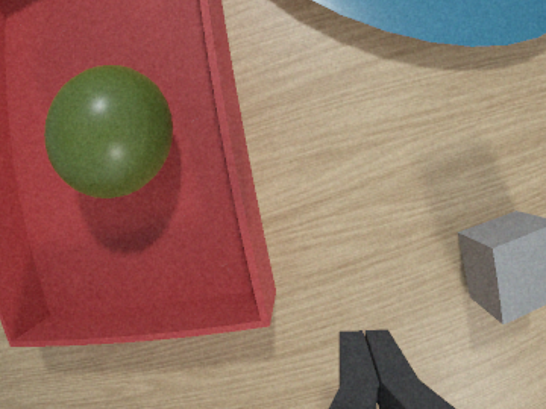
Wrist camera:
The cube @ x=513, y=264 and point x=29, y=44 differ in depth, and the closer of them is the cube @ x=513, y=264.
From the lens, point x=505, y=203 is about 7 in away.
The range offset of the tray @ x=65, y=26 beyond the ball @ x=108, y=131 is 2 in.
